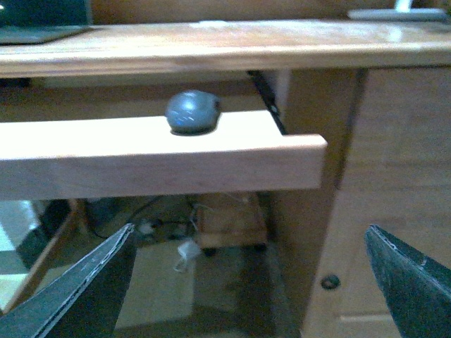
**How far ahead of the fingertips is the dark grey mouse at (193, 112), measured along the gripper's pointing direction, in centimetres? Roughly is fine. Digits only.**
21

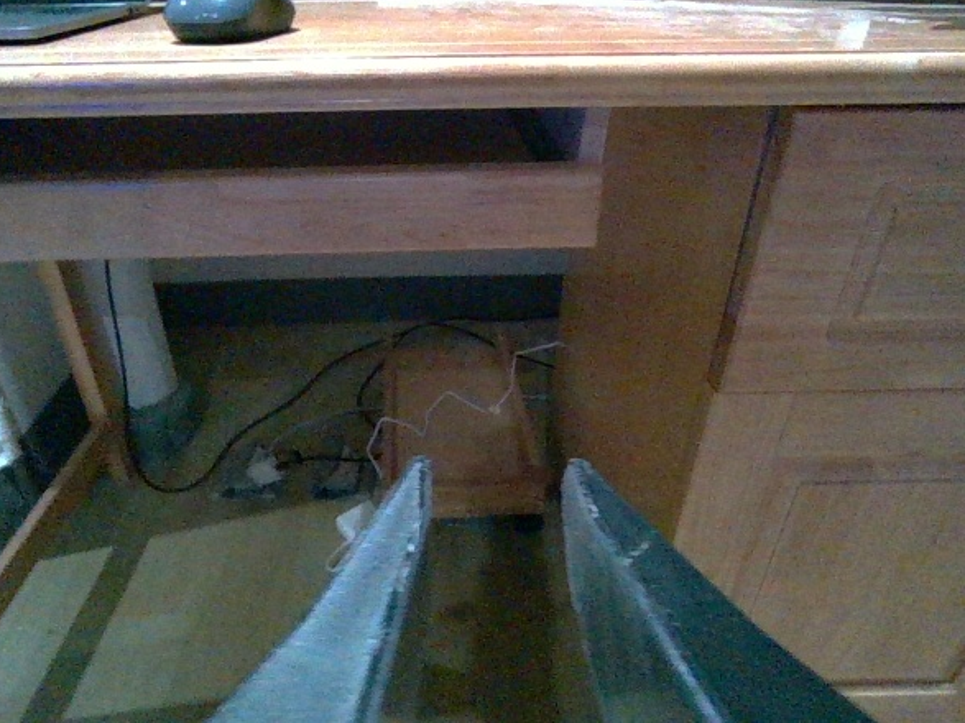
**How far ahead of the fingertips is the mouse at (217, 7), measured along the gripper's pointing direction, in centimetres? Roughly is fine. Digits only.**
37

